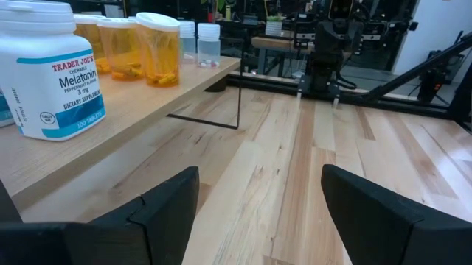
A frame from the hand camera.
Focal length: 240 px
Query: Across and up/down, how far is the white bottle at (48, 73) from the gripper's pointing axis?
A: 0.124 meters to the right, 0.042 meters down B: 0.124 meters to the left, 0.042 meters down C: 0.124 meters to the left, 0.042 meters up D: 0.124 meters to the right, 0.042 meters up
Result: C: 0.124 meters to the left, 0.042 meters up
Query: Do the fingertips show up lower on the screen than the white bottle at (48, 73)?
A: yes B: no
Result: A: yes
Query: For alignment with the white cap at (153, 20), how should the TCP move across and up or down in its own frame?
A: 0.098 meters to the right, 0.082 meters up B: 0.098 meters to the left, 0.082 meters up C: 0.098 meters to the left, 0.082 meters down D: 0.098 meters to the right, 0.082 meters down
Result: B: 0.098 meters to the left, 0.082 meters up
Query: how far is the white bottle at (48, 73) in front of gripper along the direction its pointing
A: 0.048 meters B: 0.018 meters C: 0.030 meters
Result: A: 0.048 meters
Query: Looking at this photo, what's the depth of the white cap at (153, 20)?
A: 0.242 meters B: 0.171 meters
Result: A: 0.242 meters
